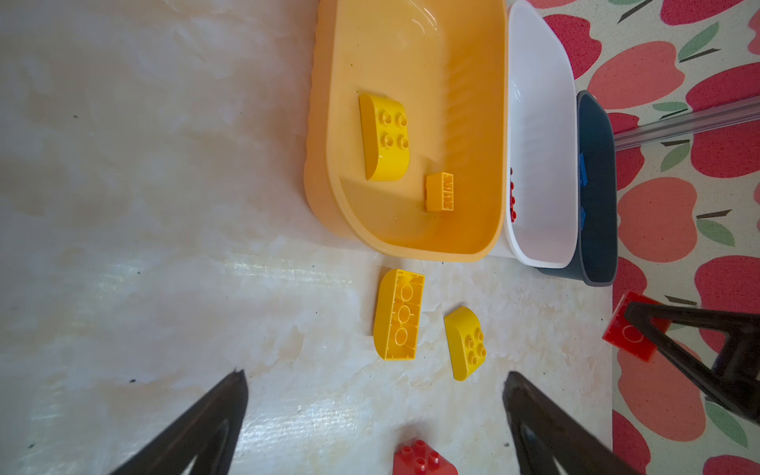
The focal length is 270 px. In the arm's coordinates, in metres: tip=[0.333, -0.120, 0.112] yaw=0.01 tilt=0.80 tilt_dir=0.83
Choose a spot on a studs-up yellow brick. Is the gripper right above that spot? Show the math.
Studs-up yellow brick: at (384, 114)
Going straight down, the gripper lands at: (283, 326)
Gap right in the picture ≈ 0.061 m
Gap up in the picture ≈ 0.143 m
Picture right, in the arm's axes = (cos(yaw), sin(yaw)) = (cos(0.01), sin(0.01)) = (1.000, 0.010)
Picture up, in the arm's axes = (-sin(yaw), cos(yaw)) = (-0.010, 1.000)
Move = gap right × picture right + gap up × picture up = 0.061 × (1.000, 0.010) + 0.143 × (-0.010, 1.000) = (0.060, 0.144) m
Target = tip + move = (0.333, -0.120) + (0.060, 0.144) = (0.393, 0.024) m
Length of the move = √(0.060² + 0.144²) = 0.156 m
Lined up (within 0.02 m)? 0.156 ≥ 0.02, so no
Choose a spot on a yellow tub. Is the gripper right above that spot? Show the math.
Yellow tub: at (420, 53)
Going straight down, the gripper lands at: (283, 326)
Gap right in the picture ≈ 0.122 m
Gap up in the picture ≈ 0.228 m
Picture right, in the arm's axes = (cos(yaw), sin(yaw)) = (cos(0.01), sin(0.01)) = (1.000, 0.010)
Picture up, in the arm's axes = (-sin(yaw), cos(yaw)) = (-0.010, 1.000)
Move = gap right × picture right + gap up × picture up = 0.122 × (1.000, 0.010) + 0.228 × (-0.010, 1.000) = (0.120, 0.229) m
Target = tip + move = (0.333, -0.120) + (0.120, 0.229) = (0.453, 0.109) m
Length of the move = √(0.120² + 0.229²) = 0.259 m
Lined up (within 0.02 m)? 0.259 ≥ 0.02, so no
